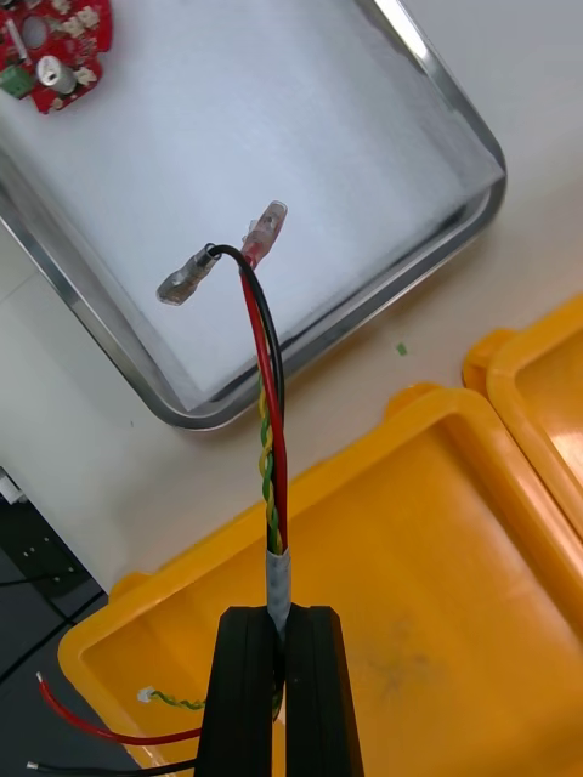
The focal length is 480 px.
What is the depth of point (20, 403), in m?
0.34
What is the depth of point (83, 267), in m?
0.32
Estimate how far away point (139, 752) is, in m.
0.30
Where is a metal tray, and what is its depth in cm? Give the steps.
Location: (481, 203)
Edges: (60, 296), (418, 27)
Size in the image = √((418 - 60)² + (296 - 27)²) = 448 px
True size ≈ 25.7 cm
Depth = focal length × true size / size in the image = 480 × 25.7 / 448 = 27.5 cm
